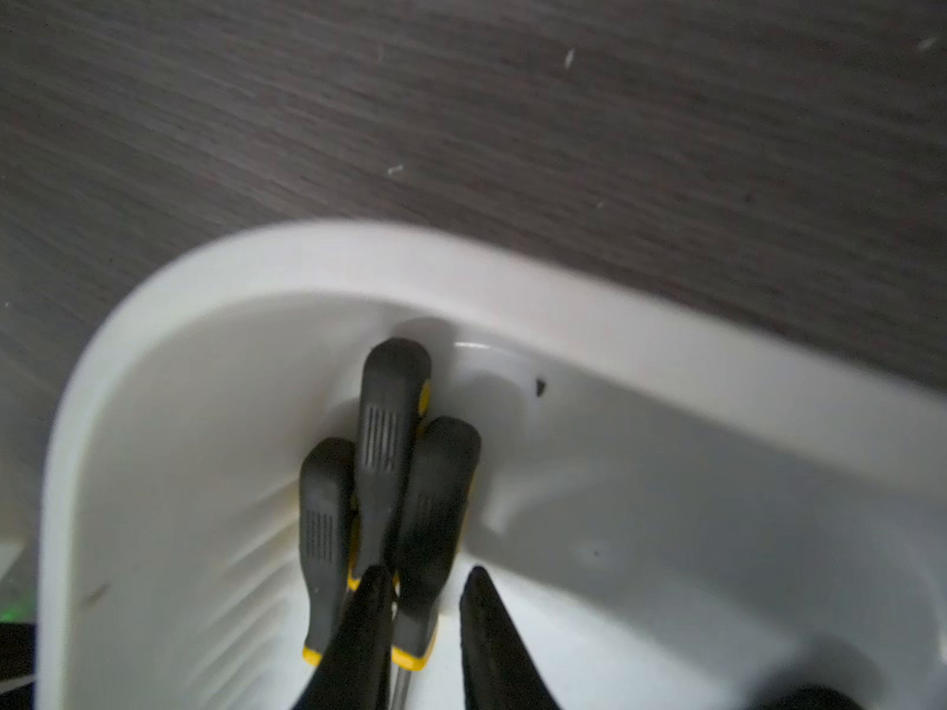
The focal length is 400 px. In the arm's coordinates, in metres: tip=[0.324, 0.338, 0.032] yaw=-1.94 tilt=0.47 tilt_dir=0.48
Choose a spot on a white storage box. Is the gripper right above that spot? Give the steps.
White storage box: pixel (744, 521)
Going straight down, the gripper lands at: (436, 584)
Gap right in the image ≈ 0.064 m
Gap up in the image ≈ 0.021 m
Image right, in the arm's axes = (cos(yaw), sin(yaw)) = (cos(-1.94), sin(-1.94)) = (-0.361, -0.933)
Image up, in the arm's axes = (-sin(yaw), cos(yaw)) = (0.933, -0.361)
Move = gap right · image right + gap up · image up = 0.064 · (-0.361, -0.933) + 0.021 · (0.933, -0.361) = (-0.004, -0.067) m
Target = tip + move = (0.324, 0.338) + (-0.004, -0.067) = (0.320, 0.271) m
Length of the move = √((-0.004)² + (-0.067)²) = 0.067 m
Lined up (within 0.02 m)? 0.067 ≥ 0.02, so no
